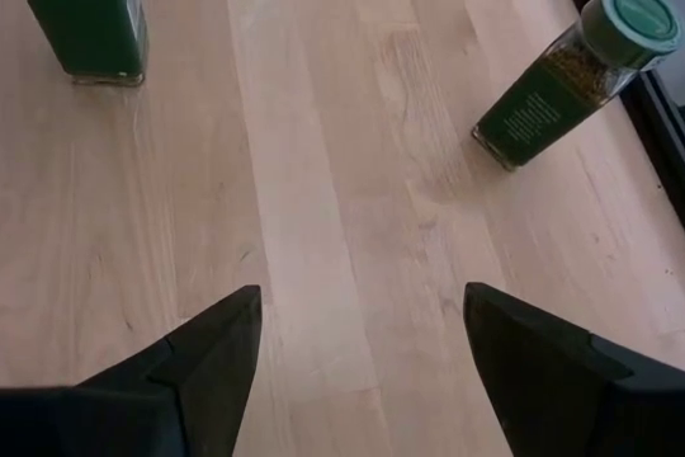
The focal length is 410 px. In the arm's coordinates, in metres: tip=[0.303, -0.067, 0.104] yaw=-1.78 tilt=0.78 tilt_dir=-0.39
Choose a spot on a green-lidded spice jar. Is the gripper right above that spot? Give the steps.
Green-lidded spice jar: at (622, 37)
Where the gripper would land: (303, 351)
Gap right in the picture ≈ 0.126 m
Gap up in the picture ≈ 0.126 m
Picture right, in the arm's axes = (cos(yaw), sin(yaw)) = (cos(-1.78), sin(-1.78)) = (-0.208, -0.978)
Picture up, in the arm's axes = (-sin(yaw), cos(yaw)) = (0.978, -0.208)
Move = gap right × picture right + gap up × picture up = 0.126 × (-0.208, -0.978) + 0.126 × (0.978, -0.208) = (0.097, -0.149) m
New position = tip + move = (0.303, -0.067) + (0.097, -0.149) = (0.400, -0.216) m
Distance to move = √(0.097² + (-0.149)²) = 0.178 m
Lined up (within 0.02 m)? 0.178 ≥ 0.02, so no
